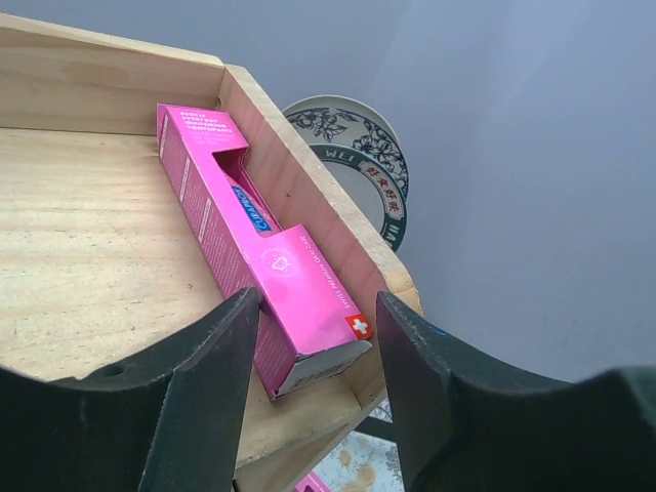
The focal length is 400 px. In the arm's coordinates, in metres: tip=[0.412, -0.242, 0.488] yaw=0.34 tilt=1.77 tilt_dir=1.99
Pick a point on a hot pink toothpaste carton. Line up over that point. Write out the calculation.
Hot pink toothpaste carton: at (315, 330)
Going straight down, the gripper lands at: (311, 306)
Gap right in the image ≈ 0.002 m
Gap up in the image ≈ -0.010 m
Image right, in the arm's axes = (cos(yaw), sin(yaw)) = (cos(0.34), sin(0.34)) = (0.943, 0.333)
Image up, in the arm's axes = (-sin(yaw), cos(yaw)) = (-0.333, 0.943)
Move = gap right × image right + gap up × image up = 0.002 × (0.943, 0.333) + (-0.010) × (-0.333, 0.943) = (0.005, -0.009) m
New position = tip + move = (0.412, -0.242) + (0.005, -0.009) = (0.417, -0.251) m
Length of the move = √(0.005² + (-0.009)²) = 0.010 m
Already lined up (within 0.02 m)? 0.010 < 0.02, so yes
